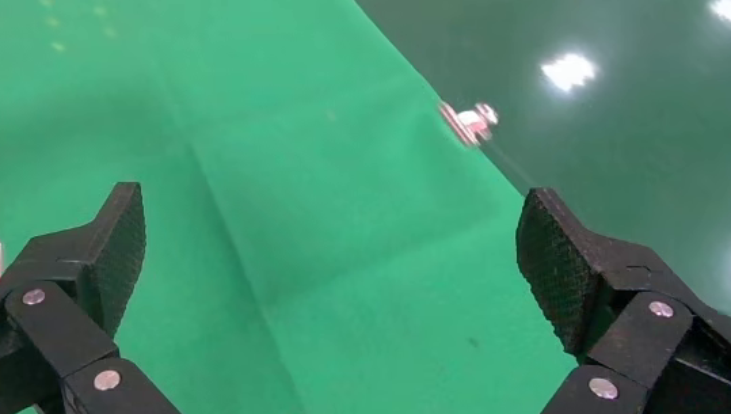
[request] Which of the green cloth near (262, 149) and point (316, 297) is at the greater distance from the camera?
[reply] the green cloth near (262, 149)
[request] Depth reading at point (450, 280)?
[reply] 656 mm
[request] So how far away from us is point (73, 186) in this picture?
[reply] 711 mm
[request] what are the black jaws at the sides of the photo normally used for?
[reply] grabbing and holding things
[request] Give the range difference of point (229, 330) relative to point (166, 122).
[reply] -161 mm
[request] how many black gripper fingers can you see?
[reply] two fingers
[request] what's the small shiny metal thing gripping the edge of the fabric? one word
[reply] clip
